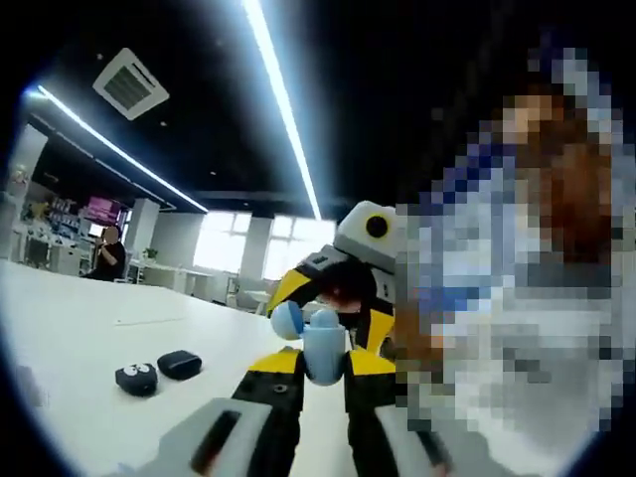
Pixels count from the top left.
(1) distance the light blue earbud case at [323, 350] and the spot at pixel [190, 125]
[feet] Format: JSON
Solution: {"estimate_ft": 10.0}
(2) Can you tell how far the spot at pixel [262, 387] is from the camera, in feet? Format: JSON
Solution: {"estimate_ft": 0.2}
(3) distance camera the light blue earbud case at [323, 350]
[feet] Format: JSON
Solution: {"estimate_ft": 0.3}
(4) How much depth separates the spot at pixel [190, 125] from the spot at pixel [251, 271], in feet? Format: JSON
Solution: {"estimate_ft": 8.7}
(5) distance the spot at pixel [239, 195] and the spot at pixel [215, 180]
[feet] Format: JSON
Solution: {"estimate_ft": 2.2}
